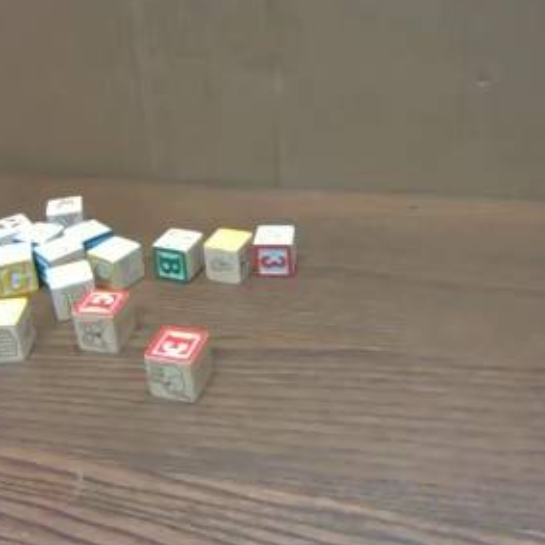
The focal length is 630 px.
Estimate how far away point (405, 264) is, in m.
0.50
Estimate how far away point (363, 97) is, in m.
0.59
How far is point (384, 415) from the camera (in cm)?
35.4
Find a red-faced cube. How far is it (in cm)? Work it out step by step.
Location: (276, 235)
Edges: (275, 226), (275, 276)
Size in pixels = 276 - 226 = 50 px
Actual size ≈ 3.9 cm
Distance = focal length · actual size / size in pixels = 630 · 3.9 / 50 = 49.1 cm
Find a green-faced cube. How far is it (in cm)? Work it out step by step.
Location: (178, 247)
Edges: (179, 230), (179, 280)
Size in pixels = 280 - 230 = 50 px
Actual size ≈ 3.9 cm
Distance = focal length · actual size / size in pixels = 630 · 3.9 / 50 = 49.1 cm
